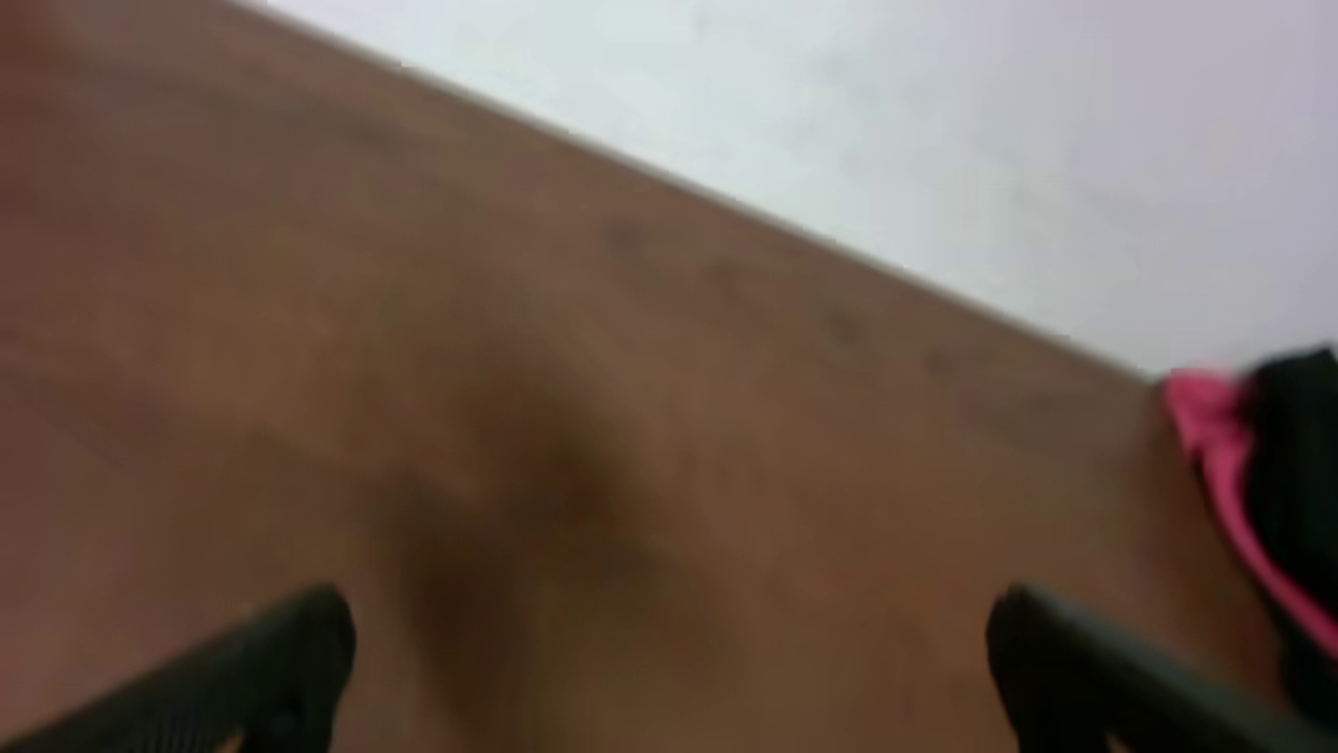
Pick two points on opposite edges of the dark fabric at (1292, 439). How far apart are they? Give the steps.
Physical size ≈ 19.3 cm
Opposite edges: (1292, 358), (1292, 576)
Size in pixels = 576 - 358 = 218 px
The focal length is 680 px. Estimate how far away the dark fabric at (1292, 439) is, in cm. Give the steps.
Depth = focal length × physical size / size in pixels = 680 × 19.3 / 218 = 60.2 cm
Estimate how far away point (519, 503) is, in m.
0.380
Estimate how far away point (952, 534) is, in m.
0.475
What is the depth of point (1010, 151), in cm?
53.6
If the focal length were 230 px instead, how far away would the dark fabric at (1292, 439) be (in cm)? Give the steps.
Depth = focal length × physical size / size in pixels = 230 × 19.3 / 218 = 20.4 cm
